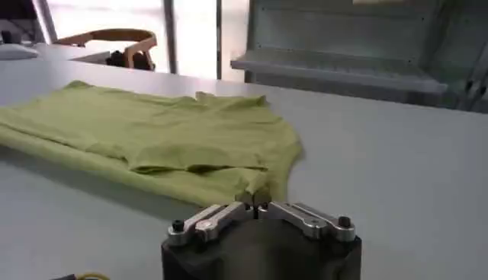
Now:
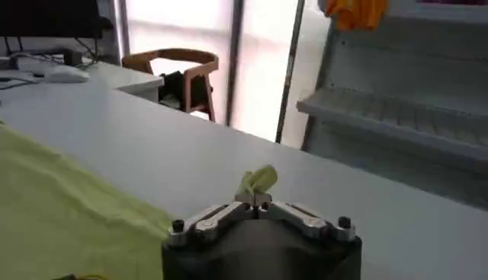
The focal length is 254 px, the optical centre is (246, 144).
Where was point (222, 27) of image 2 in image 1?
[153, 5]
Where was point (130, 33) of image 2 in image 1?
[53, 17]
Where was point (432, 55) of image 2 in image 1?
[330, 12]
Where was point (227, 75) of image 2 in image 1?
[166, 50]
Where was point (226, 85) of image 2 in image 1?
[166, 60]
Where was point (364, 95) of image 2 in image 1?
[285, 51]
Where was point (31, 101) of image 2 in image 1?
out of view
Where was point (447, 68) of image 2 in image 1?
[342, 22]
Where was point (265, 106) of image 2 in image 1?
[207, 75]
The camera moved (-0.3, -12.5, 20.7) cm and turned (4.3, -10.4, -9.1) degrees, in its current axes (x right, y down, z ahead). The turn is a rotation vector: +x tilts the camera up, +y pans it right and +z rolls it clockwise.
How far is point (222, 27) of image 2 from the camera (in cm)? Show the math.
Same point in image 1: (153, 5)
Lens distortion: small
Corrected for the turn = (153, 5) rotated by (-4.3, 10.4, 9.1) degrees = (224, 25)
Shift in x = 224 − 222 = 2 px, too small to triangulate
Depth by eye ≈ 176.0 cm
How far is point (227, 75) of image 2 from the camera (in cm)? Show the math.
Same point in image 1: (166, 50)
Lens distortion: small
Corrected for the turn = (166, 50) rotated by (-4.3, 10.4, 9.1) degrees = (229, 67)
Shift in y = 67 − 75 = -8 px, too small to triangulate
Depth by eye ≈ 184.8 cm
